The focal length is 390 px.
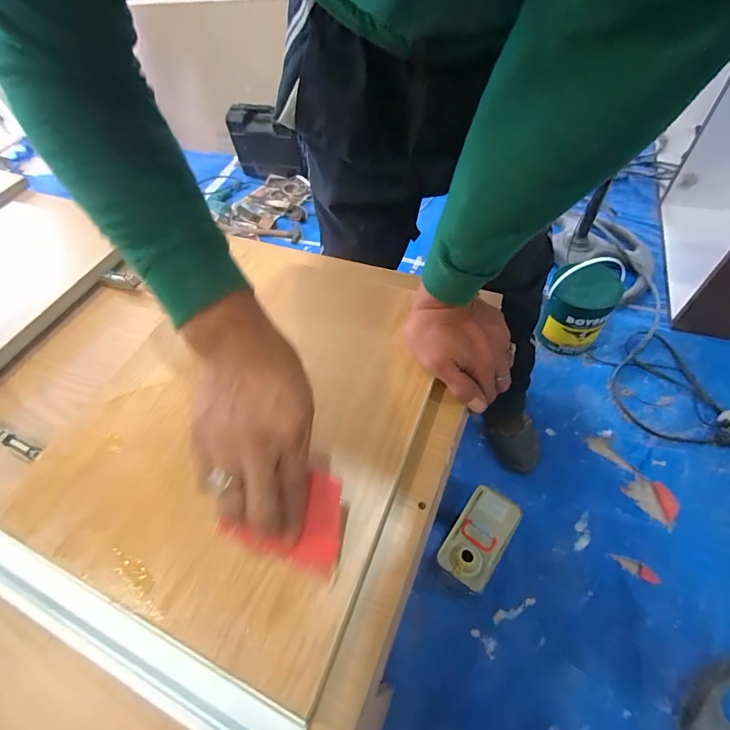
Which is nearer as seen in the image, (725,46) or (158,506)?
(725,46)

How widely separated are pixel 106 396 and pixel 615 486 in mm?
1059

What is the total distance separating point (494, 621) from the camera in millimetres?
822

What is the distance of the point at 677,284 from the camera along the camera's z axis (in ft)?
4.26

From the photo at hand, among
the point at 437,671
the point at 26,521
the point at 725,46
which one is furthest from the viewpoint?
the point at 437,671

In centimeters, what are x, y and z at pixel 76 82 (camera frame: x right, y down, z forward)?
(-18.6, -18.2, 24.4)

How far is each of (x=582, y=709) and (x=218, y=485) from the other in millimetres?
882

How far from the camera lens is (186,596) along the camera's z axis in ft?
1.03

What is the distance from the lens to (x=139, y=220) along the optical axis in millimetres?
279

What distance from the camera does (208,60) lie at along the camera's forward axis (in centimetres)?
170.8

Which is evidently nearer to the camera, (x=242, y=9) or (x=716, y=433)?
(x=716, y=433)

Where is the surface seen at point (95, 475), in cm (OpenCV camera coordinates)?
(-26.2, 10.7, 37.2)

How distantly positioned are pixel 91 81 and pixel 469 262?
0.968 ft

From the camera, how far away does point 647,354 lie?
3.689 feet

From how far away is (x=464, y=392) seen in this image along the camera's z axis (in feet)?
1.32

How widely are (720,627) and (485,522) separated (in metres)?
0.56

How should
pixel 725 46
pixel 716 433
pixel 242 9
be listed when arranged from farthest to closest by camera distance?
pixel 242 9 > pixel 716 433 > pixel 725 46

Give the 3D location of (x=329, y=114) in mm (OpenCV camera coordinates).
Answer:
(-50, -343, 528)

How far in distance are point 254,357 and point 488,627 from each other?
2.721 ft

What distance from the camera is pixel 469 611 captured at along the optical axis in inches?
32.80

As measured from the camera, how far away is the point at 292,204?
5.556 ft

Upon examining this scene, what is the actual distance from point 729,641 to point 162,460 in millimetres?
1100

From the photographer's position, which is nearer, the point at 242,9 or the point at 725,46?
the point at 725,46
